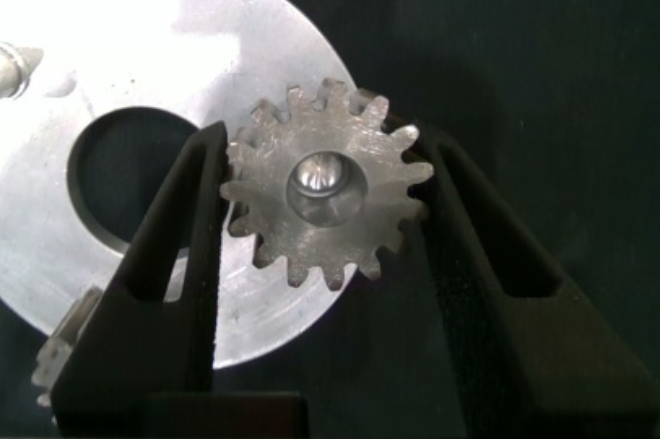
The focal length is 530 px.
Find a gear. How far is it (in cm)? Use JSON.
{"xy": [334, 221], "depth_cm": 10.3}
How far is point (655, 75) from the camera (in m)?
0.14
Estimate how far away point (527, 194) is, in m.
0.16
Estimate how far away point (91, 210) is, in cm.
17.4
